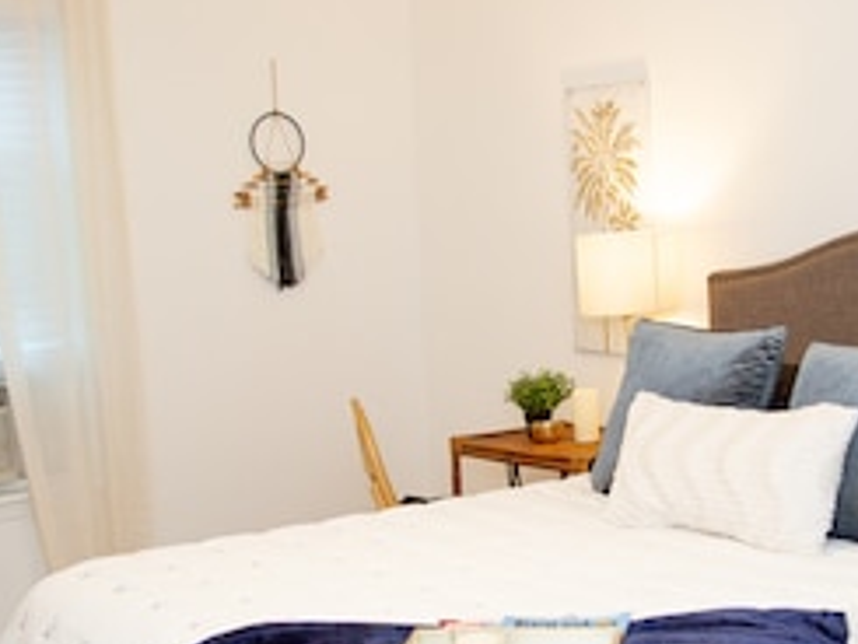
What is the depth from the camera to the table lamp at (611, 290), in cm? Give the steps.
Edges: (614, 229), (614, 351)
Actual span across the line of sight ≈ 36.9 cm
Span in the image = 351 - 229 = 122 px
Focal length ≈ 1450 px
Distance from the camera = focal length · actual span / span in the image = 1450 · 36.9 / 122 = 438.6 cm
